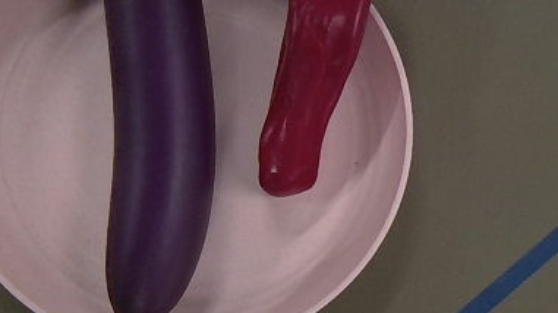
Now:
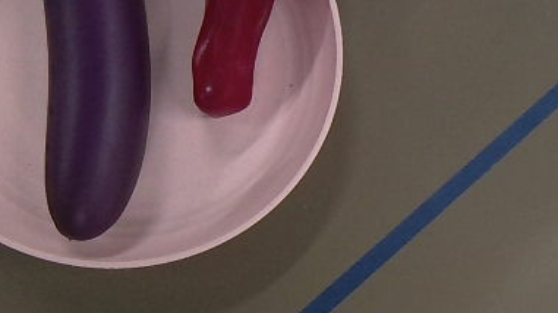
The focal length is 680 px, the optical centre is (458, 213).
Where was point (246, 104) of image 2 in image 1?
[311, 184]
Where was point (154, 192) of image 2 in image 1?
[213, 271]
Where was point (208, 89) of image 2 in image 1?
[274, 171]
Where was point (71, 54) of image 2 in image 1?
[137, 139]
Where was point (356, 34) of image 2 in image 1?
[424, 109]
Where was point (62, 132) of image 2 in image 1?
[125, 218]
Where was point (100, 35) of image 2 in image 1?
[167, 120]
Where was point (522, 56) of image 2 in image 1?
out of view
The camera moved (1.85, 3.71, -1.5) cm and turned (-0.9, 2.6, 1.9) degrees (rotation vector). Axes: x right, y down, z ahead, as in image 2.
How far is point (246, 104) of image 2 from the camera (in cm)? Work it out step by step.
Same point in image 1: (311, 184)
Lens distortion: small
With the camera's turn undone = (311, 184) rotated by (0.9, -2.6, -1.9) degrees = (277, 178)
Disparity in y = 178 − 104 = 74 px
Pixels from centre = 178 − 213 = -35 px
Depth = (focal length × move down − pixels from centre × move ahead) ÷ disparity = (680 × 3.71 − (-35) × (-1.5)) ÷ 74 = (2522.8 − 52.5) ÷ 74 = 2470.3 ÷ 74 = 33.4 cm
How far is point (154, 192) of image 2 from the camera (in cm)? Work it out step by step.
Same point in image 1: (213, 271)
Lens distortion: small
With the camera's turn undone = (213, 271) rotated by (0.9, -2.6, -1.9) degrees = (180, 270)
Disparity in y = 270 − 192 = 78 px
Pixels from centre = 270 − 213 = 57 px
Depth = (focal length × move down − pixels from centre × move ahead) ÷ disparity = (680 × 3.71 − 57 × (-1.5)) ÷ 78 = (2522.8 − (-85.5)) ÷ 78 = 2608.3 ÷ 78 = 33.4 cm
